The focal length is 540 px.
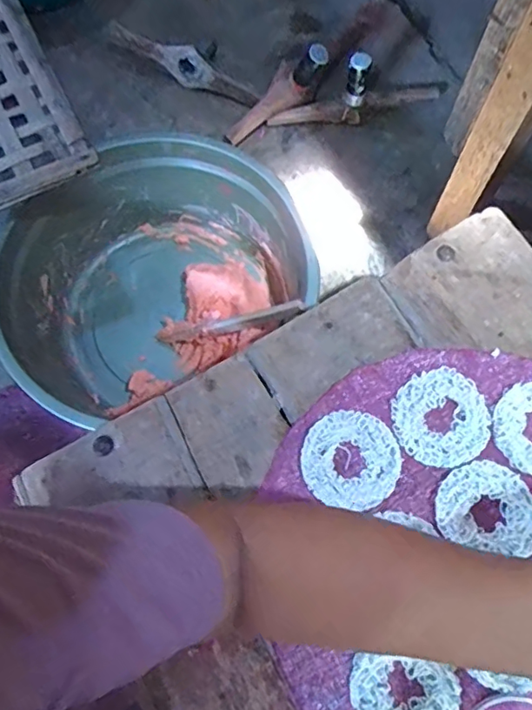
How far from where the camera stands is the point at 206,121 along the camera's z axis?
3.457 feet

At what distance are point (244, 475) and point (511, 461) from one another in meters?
0.223

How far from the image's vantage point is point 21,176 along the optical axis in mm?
636

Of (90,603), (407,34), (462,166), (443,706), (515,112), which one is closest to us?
(90,603)

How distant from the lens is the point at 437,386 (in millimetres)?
470

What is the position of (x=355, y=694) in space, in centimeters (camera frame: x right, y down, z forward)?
(6.6, 25.3, 40.4)

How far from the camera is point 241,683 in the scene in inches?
16.18

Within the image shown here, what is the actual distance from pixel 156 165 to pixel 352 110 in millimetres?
392

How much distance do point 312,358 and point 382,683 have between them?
26.2 cm

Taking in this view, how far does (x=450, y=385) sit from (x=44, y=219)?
1.969 feet

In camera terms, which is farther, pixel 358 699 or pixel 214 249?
pixel 214 249

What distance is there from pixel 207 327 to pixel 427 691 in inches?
19.37

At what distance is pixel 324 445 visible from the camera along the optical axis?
45.7 centimetres

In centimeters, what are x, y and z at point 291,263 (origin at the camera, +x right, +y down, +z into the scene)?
(3.6, -12.9, 76.1)

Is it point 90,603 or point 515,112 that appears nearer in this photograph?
point 90,603

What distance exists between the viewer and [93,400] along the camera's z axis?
2.527ft

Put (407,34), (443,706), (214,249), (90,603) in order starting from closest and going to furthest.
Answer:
1. (90,603)
2. (443,706)
3. (214,249)
4. (407,34)

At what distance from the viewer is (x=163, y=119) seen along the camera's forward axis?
3.399 ft

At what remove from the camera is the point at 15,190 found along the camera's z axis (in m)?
0.643

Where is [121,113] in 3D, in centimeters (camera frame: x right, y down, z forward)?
(-27.1, -45.2, 101.6)

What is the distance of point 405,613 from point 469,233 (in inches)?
14.50

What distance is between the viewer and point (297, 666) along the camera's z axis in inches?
16.28
